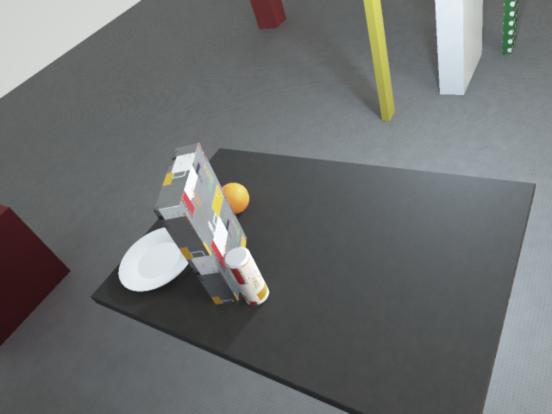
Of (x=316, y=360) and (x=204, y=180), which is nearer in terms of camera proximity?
(x=316, y=360)

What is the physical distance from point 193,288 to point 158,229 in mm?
243

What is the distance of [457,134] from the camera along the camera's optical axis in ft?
7.373

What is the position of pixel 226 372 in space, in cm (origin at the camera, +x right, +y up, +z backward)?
(-18.6, -61.8, -166.7)

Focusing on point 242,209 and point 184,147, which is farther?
point 242,209

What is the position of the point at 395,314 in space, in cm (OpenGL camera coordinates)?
(22.2, -20.0, -82.9)

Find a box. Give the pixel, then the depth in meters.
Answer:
[200, 221], 0.838 meters

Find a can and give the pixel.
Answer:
(246, 275)

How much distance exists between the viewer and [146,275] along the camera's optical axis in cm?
109.2

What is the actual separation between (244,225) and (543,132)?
1686 mm

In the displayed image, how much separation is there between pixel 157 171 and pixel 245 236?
6.205 feet

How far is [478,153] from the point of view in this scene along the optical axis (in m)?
2.104

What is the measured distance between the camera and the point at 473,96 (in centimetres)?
243.1

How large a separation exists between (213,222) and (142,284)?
296 mm

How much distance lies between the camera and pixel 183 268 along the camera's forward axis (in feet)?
3.460

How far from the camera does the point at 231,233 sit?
0.992 m

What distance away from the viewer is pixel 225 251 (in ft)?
3.072

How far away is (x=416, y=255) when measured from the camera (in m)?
0.909

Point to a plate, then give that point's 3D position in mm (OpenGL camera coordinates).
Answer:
[151, 262], at (-314, -140, -1121)
